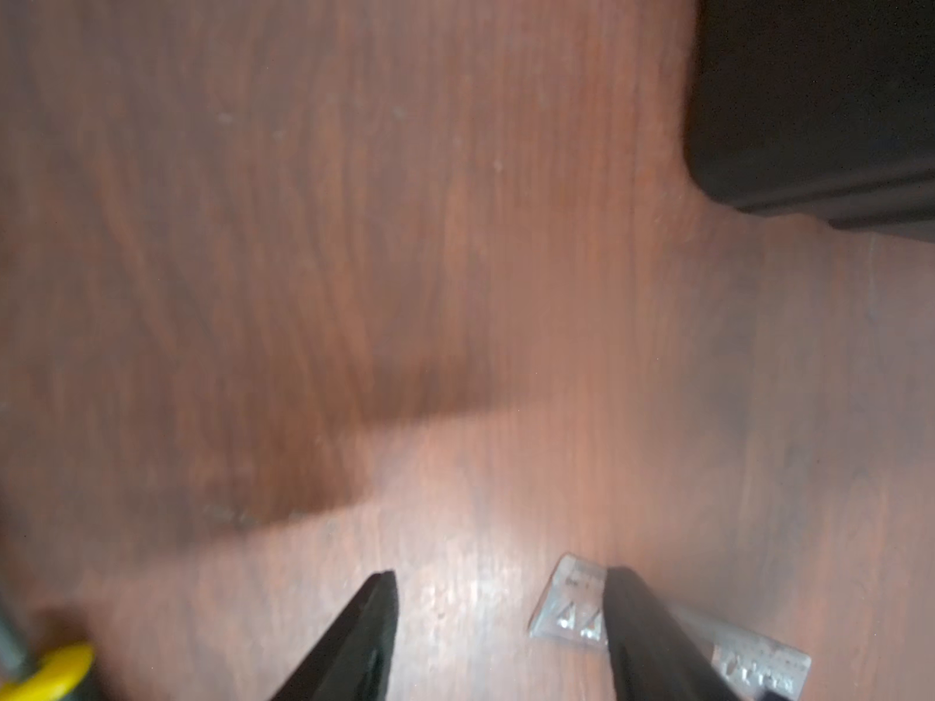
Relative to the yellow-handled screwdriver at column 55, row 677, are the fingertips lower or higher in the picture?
Higher.

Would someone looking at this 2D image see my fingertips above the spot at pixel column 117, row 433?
No.

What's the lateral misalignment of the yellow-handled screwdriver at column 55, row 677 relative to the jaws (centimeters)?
Left by 9.9 centimeters.

